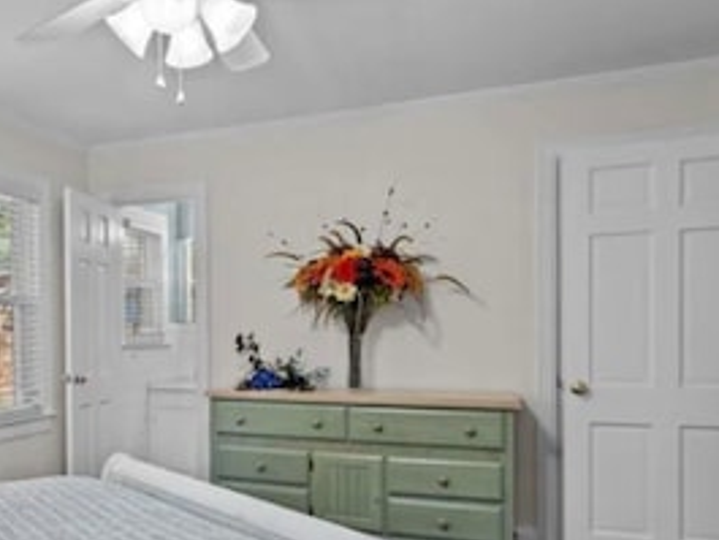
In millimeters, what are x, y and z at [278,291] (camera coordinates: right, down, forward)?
(-489, 128, 4357)

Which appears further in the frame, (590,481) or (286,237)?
(286,237)

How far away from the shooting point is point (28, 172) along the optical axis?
3996mm

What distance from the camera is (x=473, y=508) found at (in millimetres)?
3563

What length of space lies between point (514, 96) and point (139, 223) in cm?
216

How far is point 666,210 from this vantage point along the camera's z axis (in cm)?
369

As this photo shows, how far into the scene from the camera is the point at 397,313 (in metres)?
4.19

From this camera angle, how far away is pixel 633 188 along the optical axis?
3.74 m

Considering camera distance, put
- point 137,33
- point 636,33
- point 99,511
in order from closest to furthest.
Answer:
1. point 99,511
2. point 137,33
3. point 636,33

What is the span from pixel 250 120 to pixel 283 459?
193cm

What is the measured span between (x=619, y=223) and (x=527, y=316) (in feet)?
2.00

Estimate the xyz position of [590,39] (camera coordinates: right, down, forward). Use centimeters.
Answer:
(89, -93, 352)

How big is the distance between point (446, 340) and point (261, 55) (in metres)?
2.11

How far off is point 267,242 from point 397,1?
179cm

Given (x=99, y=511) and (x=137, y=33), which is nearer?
(x=99, y=511)

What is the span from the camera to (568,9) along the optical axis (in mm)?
3186

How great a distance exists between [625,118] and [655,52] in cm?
34

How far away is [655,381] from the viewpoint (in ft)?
12.0

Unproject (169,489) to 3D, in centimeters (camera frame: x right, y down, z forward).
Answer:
(-46, 54, 176)

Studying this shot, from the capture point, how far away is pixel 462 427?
11.9ft

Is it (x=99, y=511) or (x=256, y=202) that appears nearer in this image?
(x=99, y=511)

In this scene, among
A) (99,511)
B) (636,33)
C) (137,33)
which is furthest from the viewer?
(636,33)

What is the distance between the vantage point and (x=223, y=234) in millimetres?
4473
